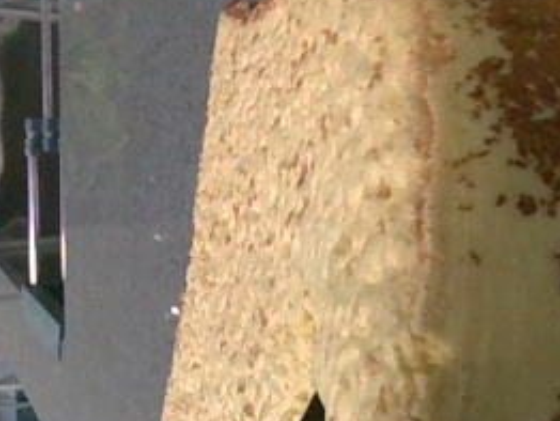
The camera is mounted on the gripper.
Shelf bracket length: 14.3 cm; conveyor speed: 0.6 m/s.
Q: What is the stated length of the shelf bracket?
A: The stated length of the shelf bracket is 14.3 cm.
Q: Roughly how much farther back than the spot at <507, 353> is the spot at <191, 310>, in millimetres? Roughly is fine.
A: roughly 108 millimeters
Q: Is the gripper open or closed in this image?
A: The state of the gripper cannot be determined from this image.
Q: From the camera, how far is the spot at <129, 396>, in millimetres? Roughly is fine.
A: roughly 555 millimeters
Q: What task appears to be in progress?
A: The task is not clear from this image alone.
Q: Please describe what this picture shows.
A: The picture shows a close-up of a large, pale yellow, porous object with brown specks, resembling a piece of cake or bread, beside a dark grey surface.
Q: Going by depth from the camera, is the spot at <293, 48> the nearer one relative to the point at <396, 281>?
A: no
